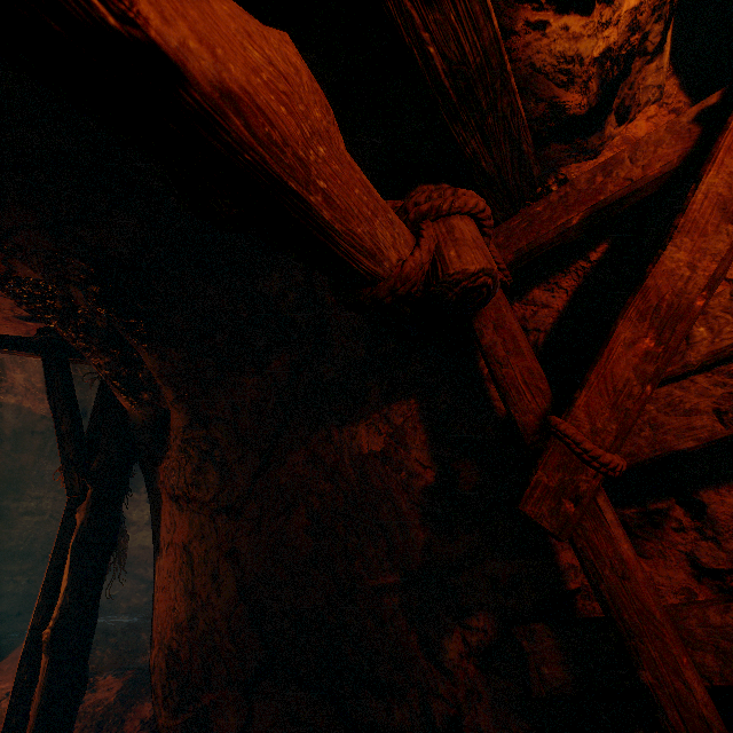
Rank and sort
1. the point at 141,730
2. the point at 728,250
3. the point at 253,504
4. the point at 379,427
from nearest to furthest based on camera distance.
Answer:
1. the point at 728,250
2. the point at 379,427
3. the point at 253,504
4. the point at 141,730

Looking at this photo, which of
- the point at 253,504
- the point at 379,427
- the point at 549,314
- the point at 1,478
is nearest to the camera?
the point at 549,314

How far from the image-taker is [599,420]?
1.24m

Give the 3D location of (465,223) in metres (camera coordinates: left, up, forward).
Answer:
(-0.43, 0.61, 1.58)

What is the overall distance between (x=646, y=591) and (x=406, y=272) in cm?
133

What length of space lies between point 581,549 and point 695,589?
25.4 inches

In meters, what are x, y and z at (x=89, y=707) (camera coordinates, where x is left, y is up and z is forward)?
(3.40, -4.19, 4.51)

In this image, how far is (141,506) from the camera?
27.3ft

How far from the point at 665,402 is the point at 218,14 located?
1.83m

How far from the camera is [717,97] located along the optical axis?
1431mm

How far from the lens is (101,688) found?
4844mm

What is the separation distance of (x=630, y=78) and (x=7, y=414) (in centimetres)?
958

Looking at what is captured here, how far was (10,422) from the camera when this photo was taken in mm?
6801

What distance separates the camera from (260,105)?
854mm

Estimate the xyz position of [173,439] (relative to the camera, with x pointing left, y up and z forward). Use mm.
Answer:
(1855, -699, 3523)

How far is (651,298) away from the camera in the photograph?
4.10 feet

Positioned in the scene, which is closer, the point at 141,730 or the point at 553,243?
the point at 553,243

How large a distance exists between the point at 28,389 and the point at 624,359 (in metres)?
9.06

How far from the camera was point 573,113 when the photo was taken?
1.50 m

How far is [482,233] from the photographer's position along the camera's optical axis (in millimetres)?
1700

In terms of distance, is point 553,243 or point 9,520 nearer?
point 553,243

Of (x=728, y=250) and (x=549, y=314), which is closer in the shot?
(x=728, y=250)

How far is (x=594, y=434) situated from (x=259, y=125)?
1.35m
